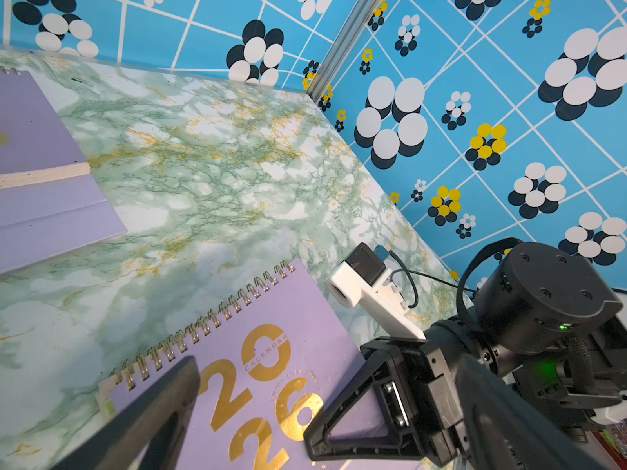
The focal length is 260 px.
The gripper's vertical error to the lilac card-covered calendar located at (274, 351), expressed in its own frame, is 85 mm down.
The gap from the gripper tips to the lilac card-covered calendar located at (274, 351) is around 118 mm.
